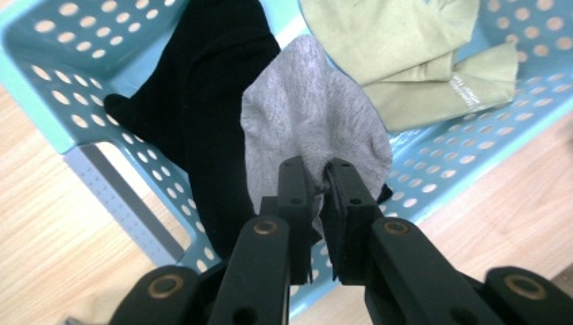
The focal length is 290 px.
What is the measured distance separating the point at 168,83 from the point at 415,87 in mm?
186

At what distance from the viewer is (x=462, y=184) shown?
6.62 inches

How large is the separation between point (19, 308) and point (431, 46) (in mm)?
380

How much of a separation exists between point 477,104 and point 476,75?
28mm

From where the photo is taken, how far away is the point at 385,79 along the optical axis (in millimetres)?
232

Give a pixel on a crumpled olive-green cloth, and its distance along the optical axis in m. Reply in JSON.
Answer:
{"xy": [418, 61], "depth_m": 0.223}

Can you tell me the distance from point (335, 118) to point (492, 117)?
13.8cm

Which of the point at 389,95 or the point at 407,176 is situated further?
the point at 389,95

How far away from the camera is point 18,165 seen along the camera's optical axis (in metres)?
0.22

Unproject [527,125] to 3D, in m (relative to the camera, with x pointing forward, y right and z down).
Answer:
(0.172, 0.143, -0.022)

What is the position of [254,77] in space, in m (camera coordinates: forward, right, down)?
(0.213, -0.023, -0.061)

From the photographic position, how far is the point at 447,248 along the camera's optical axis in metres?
0.27

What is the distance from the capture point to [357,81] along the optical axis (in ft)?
0.75

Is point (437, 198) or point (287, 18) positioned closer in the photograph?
point (437, 198)

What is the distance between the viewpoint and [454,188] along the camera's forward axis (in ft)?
0.55

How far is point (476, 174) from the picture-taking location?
16.9cm

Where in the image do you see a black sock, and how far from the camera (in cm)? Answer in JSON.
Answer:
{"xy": [203, 115], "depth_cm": 20.9}

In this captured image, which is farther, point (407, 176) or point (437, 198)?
point (407, 176)

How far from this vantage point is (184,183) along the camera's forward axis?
222 mm
